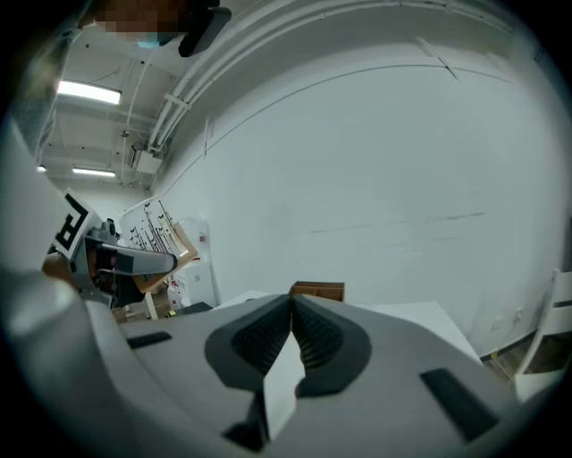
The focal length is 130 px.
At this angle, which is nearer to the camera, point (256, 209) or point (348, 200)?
point (348, 200)

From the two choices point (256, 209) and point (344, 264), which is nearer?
point (344, 264)

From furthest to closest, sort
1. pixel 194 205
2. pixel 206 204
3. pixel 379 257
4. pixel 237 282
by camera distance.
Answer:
pixel 194 205 → pixel 206 204 → pixel 237 282 → pixel 379 257

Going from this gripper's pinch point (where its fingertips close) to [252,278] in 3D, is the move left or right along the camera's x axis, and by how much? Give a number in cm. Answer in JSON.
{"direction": "left", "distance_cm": 26.6}

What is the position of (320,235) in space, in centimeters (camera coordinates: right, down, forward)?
(18.0, 4.6, 73.3)

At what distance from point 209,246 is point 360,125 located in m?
1.612

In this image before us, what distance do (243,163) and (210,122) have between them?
123.6cm

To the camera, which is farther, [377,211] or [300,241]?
[300,241]

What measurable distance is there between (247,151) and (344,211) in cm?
92.2

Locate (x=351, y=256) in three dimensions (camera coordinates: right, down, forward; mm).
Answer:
(329, 149, 650)

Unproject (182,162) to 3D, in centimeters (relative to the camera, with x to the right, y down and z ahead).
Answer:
(-180.9, -112.1, 184.0)

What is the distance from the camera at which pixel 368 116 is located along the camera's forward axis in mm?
582

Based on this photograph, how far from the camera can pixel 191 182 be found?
1.567 meters

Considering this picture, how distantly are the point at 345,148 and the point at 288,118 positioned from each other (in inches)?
20.47

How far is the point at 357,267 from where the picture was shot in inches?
24.99

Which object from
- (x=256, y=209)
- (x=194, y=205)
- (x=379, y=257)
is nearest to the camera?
(x=379, y=257)

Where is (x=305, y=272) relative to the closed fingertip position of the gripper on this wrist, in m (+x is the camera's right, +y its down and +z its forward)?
(0.109, 0.214, 0.667)

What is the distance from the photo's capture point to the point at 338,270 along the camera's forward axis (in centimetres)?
68.1

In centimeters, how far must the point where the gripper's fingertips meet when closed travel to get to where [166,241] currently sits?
20.0

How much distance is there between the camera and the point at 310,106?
75.6 centimetres

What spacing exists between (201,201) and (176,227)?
1.481 m

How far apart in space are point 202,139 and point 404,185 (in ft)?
7.405

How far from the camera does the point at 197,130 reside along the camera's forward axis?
5.375 feet

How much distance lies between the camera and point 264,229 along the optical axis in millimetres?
921

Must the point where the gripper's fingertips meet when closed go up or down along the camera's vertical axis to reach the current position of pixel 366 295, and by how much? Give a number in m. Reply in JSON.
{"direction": "down", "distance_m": 0.304}

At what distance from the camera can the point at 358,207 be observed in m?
0.635

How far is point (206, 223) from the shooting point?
1313 mm
